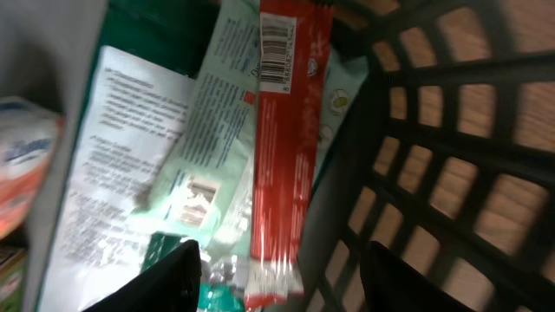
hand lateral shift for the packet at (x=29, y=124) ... Left by 11.0 centimetres
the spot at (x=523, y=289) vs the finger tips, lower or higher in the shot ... Lower
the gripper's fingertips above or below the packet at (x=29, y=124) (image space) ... Below
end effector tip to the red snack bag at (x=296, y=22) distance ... 9.5 centimetres
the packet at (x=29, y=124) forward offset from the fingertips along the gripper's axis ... 4.6 centimetres
